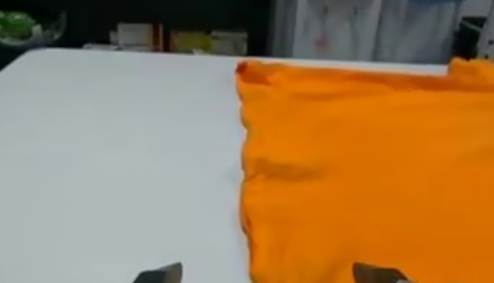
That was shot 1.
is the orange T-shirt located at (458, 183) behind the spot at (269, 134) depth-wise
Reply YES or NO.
NO.
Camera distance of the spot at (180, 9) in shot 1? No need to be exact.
195cm.
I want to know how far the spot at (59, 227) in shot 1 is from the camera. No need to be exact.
30cm.
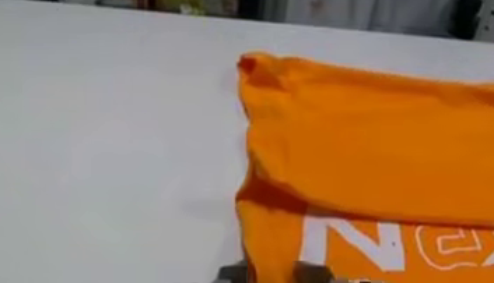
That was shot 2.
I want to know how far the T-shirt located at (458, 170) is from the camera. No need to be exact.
34cm.
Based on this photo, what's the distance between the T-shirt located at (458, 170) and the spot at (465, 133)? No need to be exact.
7cm.
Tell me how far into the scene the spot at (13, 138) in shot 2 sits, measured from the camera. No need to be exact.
32cm.
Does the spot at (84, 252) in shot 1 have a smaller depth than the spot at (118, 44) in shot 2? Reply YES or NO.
YES.
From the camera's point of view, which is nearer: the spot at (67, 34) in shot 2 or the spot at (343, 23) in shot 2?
The spot at (67, 34) in shot 2.
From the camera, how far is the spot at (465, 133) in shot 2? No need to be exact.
40cm.
